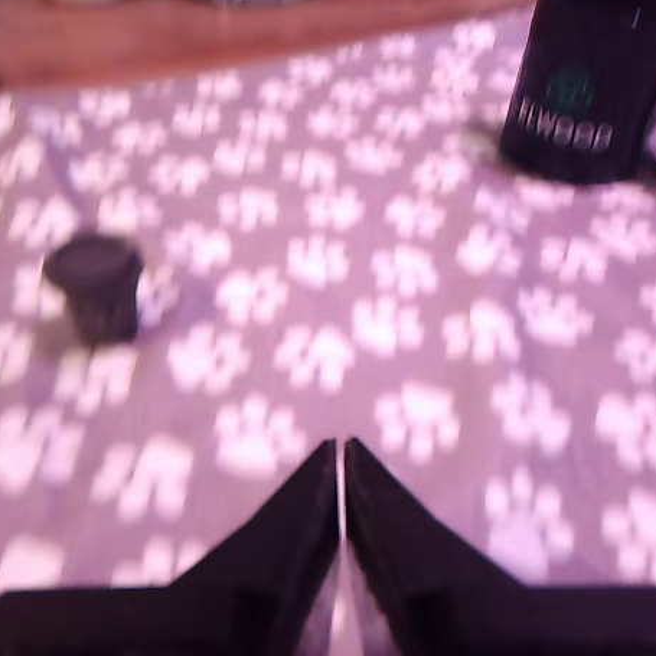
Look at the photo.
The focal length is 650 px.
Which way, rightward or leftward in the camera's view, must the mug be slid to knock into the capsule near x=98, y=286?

Leftward.

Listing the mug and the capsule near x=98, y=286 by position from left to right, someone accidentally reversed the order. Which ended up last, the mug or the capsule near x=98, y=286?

The capsule.

